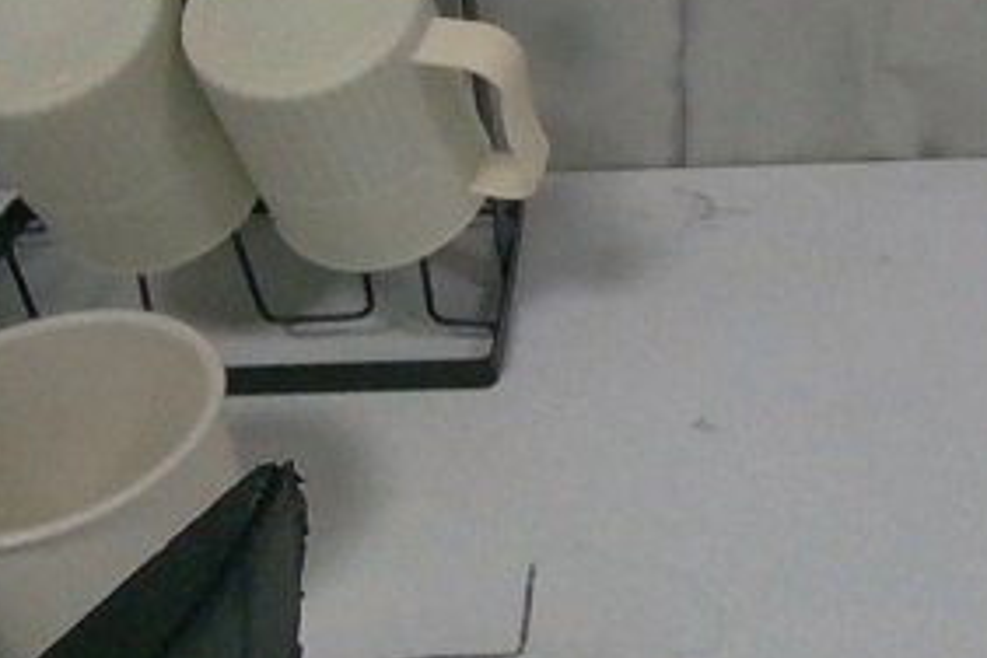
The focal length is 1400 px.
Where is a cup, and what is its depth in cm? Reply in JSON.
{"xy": [323, 54], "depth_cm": 41.2}
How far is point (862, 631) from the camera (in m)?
0.414
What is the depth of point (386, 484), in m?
0.470
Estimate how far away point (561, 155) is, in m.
0.633
